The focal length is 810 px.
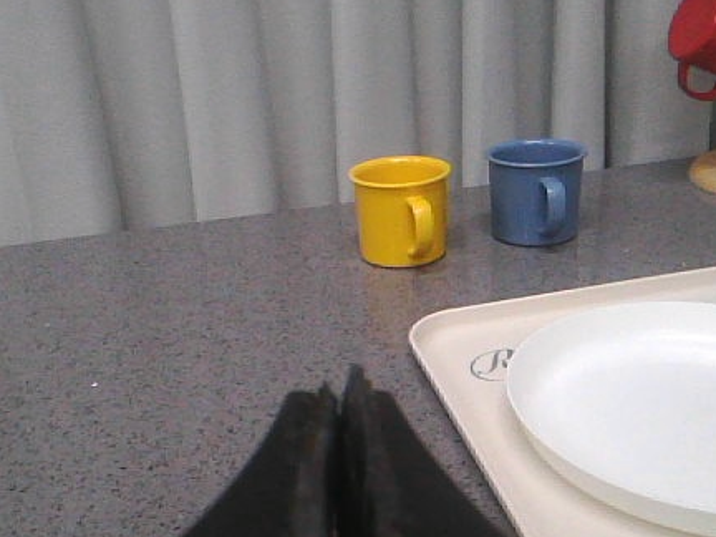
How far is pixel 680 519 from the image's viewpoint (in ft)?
1.071

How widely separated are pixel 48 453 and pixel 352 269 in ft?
0.912

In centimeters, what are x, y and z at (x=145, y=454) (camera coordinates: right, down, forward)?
(-10.9, 9.6, 41.6)

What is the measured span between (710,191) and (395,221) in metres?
0.316

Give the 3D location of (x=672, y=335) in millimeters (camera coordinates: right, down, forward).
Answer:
(181, 39, 474)

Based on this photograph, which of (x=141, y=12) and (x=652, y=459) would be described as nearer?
(x=652, y=459)

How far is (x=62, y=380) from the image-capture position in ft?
1.632

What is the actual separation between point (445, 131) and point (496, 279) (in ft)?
0.847

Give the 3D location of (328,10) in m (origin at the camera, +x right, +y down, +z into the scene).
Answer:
(-0.026, -0.234, 0.740)

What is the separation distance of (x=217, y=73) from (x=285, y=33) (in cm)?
7.3

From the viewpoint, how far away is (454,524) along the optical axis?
82 mm

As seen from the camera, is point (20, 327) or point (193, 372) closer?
point (193, 372)

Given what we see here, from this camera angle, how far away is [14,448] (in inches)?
17.00

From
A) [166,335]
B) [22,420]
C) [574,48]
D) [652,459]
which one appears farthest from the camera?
[574,48]

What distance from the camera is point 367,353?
19.74 inches

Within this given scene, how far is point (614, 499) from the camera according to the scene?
34.3cm

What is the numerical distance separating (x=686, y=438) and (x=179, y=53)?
52.8cm

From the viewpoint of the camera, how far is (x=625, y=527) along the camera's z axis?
341mm

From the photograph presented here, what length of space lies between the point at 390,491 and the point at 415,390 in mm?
373

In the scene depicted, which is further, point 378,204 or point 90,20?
point 90,20

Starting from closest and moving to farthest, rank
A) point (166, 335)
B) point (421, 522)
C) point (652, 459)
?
1. point (421, 522)
2. point (652, 459)
3. point (166, 335)

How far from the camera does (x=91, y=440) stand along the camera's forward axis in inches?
17.05

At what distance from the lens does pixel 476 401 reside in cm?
43.8
